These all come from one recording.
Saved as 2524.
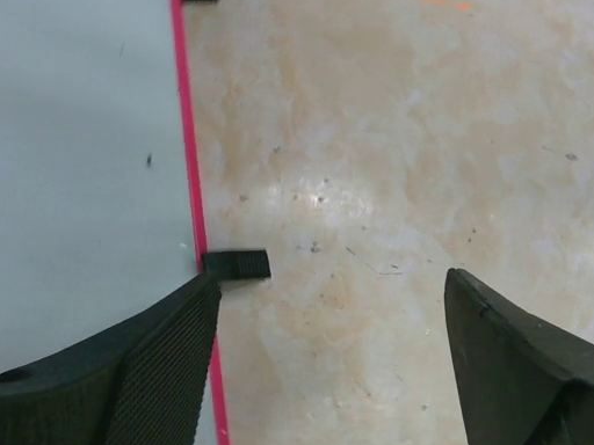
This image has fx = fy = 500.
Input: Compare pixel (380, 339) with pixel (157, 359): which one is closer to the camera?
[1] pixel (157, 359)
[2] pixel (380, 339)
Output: [1]
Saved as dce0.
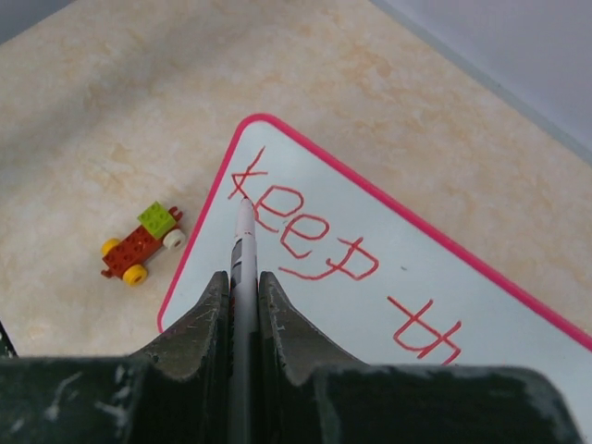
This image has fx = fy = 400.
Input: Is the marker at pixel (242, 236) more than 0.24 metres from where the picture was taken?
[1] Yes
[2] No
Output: [2]
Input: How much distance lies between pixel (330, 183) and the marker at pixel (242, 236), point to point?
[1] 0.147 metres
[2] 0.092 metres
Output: [1]
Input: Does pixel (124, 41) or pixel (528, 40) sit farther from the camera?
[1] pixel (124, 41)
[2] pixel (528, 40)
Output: [1]
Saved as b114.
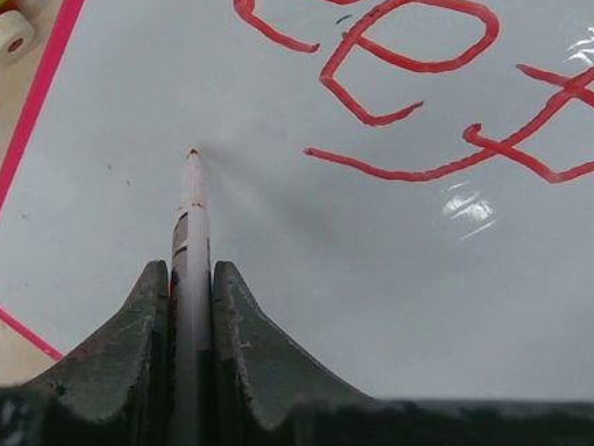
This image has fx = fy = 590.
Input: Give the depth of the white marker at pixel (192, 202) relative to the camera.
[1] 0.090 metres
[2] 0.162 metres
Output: [2]
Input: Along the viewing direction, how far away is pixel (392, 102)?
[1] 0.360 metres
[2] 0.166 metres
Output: [2]
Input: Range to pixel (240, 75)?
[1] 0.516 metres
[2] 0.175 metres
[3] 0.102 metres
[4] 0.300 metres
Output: [2]
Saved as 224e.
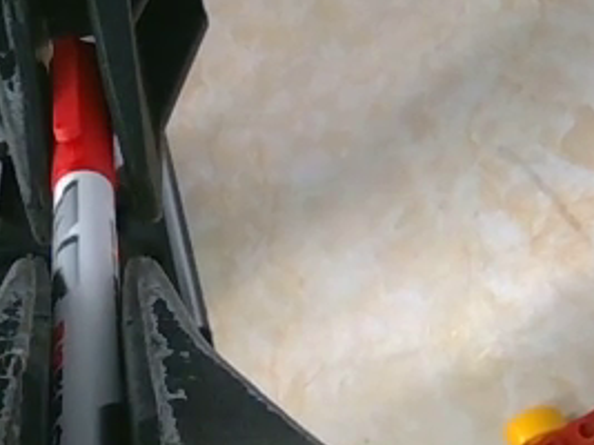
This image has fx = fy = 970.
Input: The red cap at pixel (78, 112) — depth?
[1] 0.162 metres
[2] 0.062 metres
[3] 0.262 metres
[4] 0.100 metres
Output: [1]
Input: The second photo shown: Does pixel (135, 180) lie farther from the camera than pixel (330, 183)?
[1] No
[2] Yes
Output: [2]
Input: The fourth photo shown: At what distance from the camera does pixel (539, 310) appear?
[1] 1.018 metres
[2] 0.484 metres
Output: [2]
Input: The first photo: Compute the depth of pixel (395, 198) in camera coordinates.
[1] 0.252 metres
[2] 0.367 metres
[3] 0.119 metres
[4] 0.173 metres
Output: [1]
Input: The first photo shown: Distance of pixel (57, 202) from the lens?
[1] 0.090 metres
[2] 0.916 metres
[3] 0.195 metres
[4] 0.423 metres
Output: [3]
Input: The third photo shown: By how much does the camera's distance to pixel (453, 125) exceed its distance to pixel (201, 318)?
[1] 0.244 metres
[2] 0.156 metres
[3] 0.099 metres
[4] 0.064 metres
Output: [4]
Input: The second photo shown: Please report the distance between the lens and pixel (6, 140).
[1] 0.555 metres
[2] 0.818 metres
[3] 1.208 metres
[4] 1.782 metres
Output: [1]
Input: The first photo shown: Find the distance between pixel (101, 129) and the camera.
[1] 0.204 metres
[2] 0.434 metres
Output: [1]
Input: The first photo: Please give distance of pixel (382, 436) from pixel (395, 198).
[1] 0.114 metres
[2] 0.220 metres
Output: [1]
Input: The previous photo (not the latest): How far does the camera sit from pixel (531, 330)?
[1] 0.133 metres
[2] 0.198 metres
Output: [2]
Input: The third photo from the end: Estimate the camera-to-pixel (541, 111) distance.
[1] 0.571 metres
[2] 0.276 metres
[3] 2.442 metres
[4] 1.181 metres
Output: [1]
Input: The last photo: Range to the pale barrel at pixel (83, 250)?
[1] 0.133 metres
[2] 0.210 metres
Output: [1]
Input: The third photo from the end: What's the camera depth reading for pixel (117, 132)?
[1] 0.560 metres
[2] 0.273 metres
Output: [1]
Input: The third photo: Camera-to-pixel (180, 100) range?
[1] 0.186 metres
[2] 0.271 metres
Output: [1]
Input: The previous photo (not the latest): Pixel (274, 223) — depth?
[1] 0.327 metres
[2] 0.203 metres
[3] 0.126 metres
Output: [2]
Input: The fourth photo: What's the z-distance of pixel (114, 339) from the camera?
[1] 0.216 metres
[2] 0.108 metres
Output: [2]
